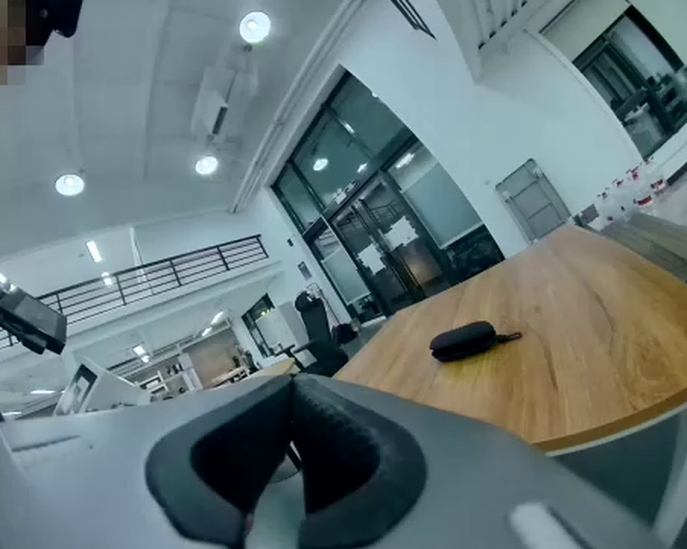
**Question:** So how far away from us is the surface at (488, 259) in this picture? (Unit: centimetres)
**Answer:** Looks like 298 centimetres.

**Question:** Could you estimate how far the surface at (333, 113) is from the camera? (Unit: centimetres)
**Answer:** It's about 380 centimetres away.

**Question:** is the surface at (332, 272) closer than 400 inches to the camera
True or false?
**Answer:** True.

